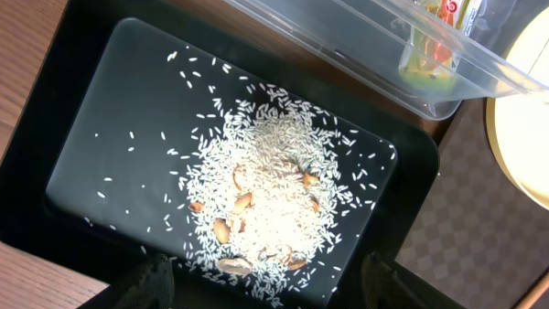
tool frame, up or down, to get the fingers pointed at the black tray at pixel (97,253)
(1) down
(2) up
1
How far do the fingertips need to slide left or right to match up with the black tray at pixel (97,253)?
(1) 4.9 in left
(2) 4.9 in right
1
